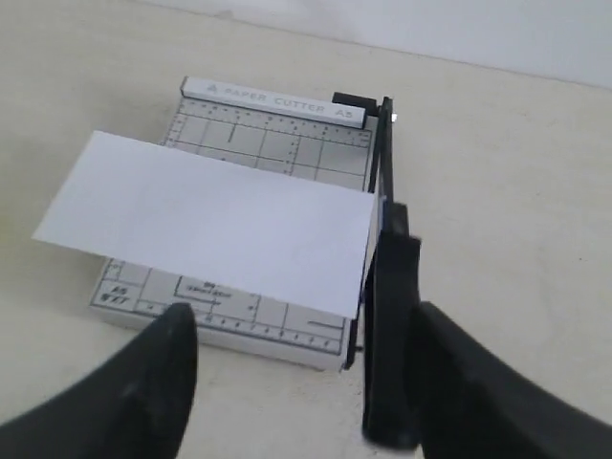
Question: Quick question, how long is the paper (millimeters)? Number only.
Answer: 243

